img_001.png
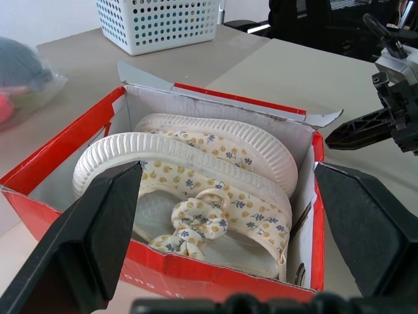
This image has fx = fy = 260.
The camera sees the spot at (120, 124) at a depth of 26.6 cm.
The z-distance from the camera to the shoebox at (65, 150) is 20.7 cm.
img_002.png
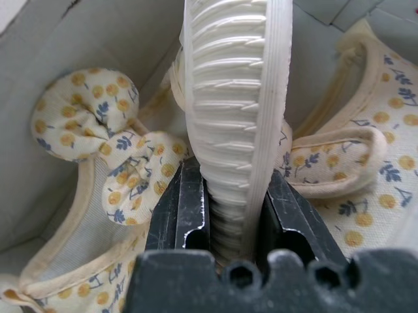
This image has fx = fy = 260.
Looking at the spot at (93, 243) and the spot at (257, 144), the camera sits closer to the spot at (257, 144).
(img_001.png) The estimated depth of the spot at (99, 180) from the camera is 7.9 cm.
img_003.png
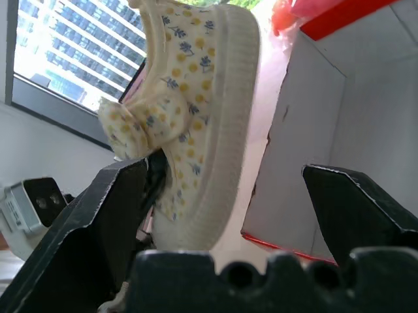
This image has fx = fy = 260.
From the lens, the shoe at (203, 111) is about 15.6 cm away.
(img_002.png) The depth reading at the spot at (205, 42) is 6.2 cm.
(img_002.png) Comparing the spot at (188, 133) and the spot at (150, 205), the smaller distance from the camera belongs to the spot at (188, 133).
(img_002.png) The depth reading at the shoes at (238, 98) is 5.9 cm.
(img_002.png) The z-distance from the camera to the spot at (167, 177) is 9.7 cm.
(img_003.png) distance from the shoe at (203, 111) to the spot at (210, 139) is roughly 1.9 cm
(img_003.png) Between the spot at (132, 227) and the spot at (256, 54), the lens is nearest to the spot at (132, 227).
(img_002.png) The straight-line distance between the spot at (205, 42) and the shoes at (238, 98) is 1.6 cm.
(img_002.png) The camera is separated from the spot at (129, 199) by 9.9 cm.
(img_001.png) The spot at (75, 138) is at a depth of 21.5 cm.
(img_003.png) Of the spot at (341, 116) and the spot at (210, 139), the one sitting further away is the spot at (341, 116).
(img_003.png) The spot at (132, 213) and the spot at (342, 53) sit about 25.6 cm from each other.
